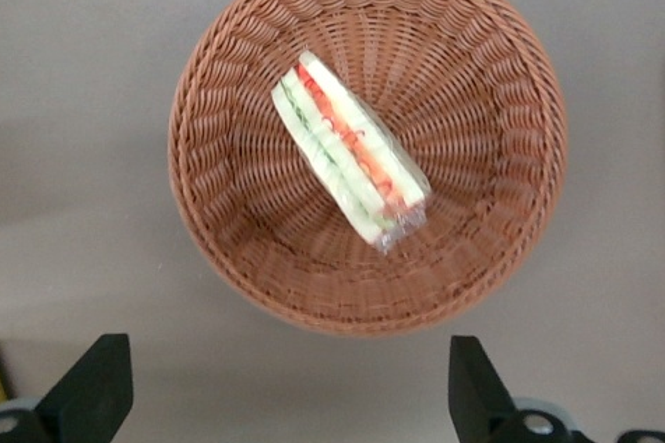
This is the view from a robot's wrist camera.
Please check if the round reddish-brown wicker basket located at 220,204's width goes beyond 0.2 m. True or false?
true
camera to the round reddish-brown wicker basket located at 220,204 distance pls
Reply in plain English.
Roughly 0.432 m from the viewpoint.
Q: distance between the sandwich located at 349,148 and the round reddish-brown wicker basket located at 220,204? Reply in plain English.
approx 0.134 m
